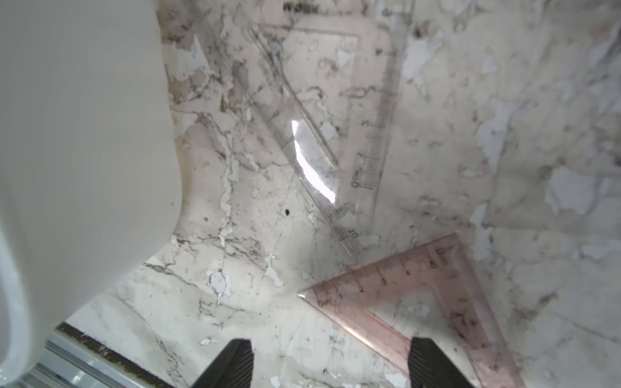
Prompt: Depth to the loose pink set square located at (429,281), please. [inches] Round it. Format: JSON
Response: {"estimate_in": 4}

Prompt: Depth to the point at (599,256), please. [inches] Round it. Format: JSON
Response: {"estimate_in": 3}

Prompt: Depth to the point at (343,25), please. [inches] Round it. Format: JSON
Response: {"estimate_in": 3}

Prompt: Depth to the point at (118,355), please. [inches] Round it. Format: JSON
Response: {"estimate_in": 7}

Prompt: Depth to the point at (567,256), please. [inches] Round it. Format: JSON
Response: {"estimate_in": 3}

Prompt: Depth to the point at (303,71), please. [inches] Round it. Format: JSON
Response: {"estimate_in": 4}

